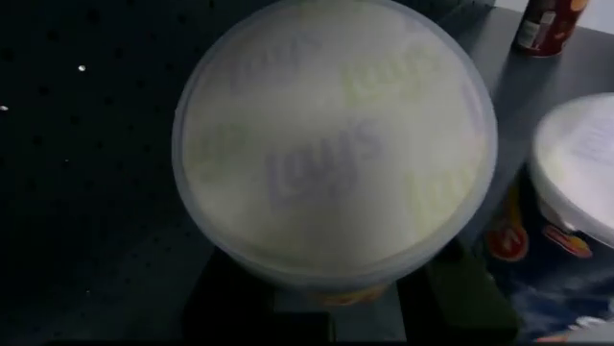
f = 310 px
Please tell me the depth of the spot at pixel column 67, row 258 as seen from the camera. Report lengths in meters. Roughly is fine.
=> ~0.29 meters.
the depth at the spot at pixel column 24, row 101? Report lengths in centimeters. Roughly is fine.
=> ~21 centimeters.
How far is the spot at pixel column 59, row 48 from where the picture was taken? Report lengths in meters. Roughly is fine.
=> ~0.21 meters.
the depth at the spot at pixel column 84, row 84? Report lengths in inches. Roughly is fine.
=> ~9 inches.
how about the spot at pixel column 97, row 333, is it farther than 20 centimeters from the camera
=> Yep.
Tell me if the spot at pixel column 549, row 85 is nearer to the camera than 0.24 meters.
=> Nope.
